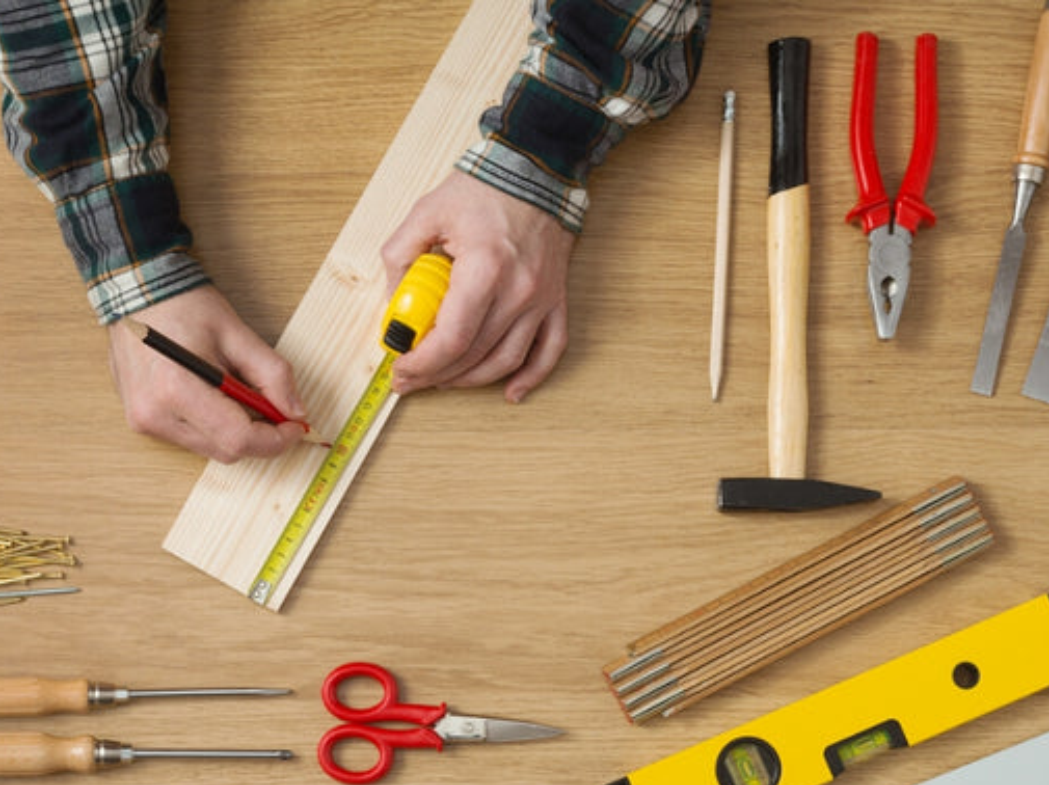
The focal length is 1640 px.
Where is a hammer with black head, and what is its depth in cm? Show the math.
Location: (790, 304)
Endpoints: (786, 509), (790, 40)
Apparent size = √((790 − 786)² + (509 − 40)²) = 469 px
True size ≈ 27.7 cm
Distance = focal length × true size ÷ apparent size = 1640 × 27.7 ÷ 469 = 96.9 cm
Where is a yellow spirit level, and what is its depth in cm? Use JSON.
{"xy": [854, 723], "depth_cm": 93.8}
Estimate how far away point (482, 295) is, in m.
0.928
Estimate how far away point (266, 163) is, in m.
0.997
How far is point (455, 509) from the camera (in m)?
0.970
